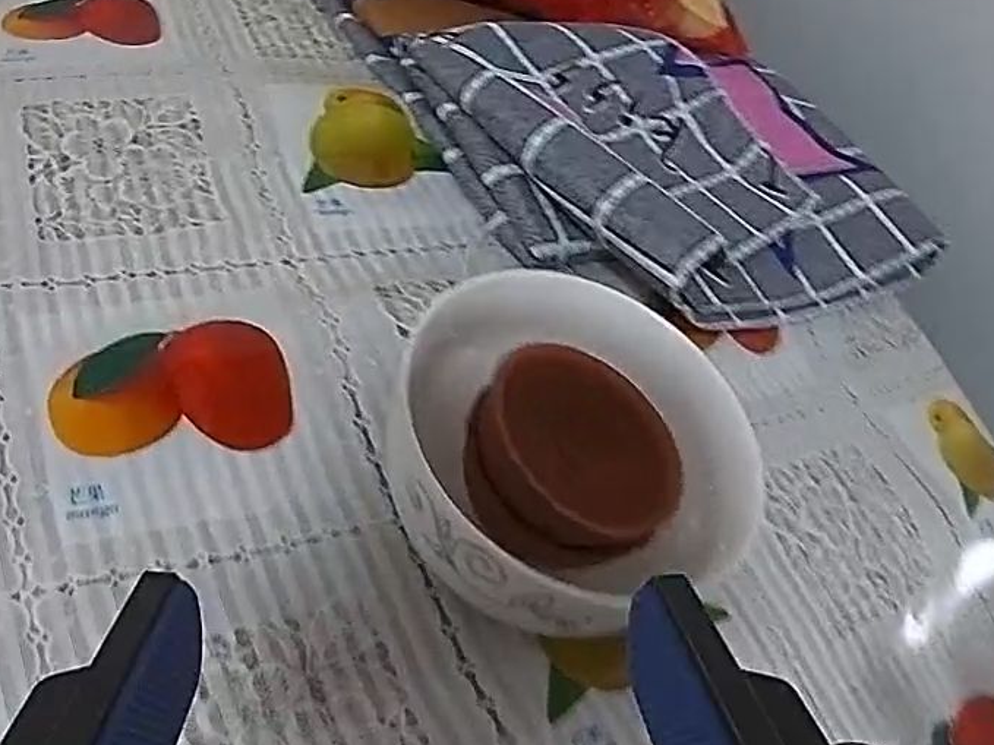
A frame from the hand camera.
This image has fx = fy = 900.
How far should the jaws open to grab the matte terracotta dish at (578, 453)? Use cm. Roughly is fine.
About 7 cm across.
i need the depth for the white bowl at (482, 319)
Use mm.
The camera is 294 mm from the white bowl at (482, 319).
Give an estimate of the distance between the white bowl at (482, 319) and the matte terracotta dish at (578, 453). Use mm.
Roughly 55 mm in a straight line.
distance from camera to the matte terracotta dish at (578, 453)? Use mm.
It's about 270 mm away.
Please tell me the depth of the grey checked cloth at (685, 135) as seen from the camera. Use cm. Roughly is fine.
45 cm.
